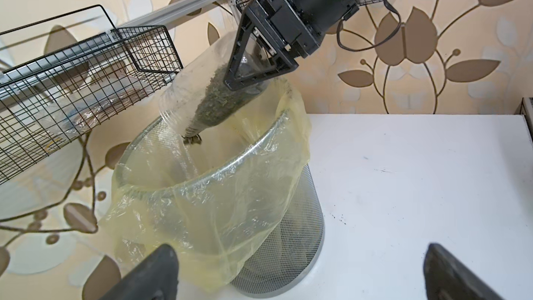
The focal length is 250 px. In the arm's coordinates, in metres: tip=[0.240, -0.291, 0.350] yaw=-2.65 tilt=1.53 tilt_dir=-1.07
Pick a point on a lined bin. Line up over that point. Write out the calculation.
Lined bin: at (292, 253)
Going straight down, the gripper lands: below the image
Gap right in the image ~ -0.096 m
Gap up in the image ~ 0.189 m
Image right, in the arm's axes = (cos(yaw), sin(yaw)) = (cos(-2.65), sin(-2.65)) = (-0.882, -0.472)
Image up, in the arm's axes = (-sin(yaw), cos(yaw)) = (0.472, -0.882)
Move = gap right * image right + gap up * image up = -0.096 * (-0.882, -0.472) + 0.189 * (0.472, -0.882) = (0.174, -0.121) m
Target = tip + move = (0.240, -0.291) + (0.174, -0.121) = (0.414, -0.412) m
Length of the move = sqrt(0.174**2 + (-0.121)**2) = 0.212 m
Lined up before the move (within 0.02 m)? 0.212 >= 0.02, so no
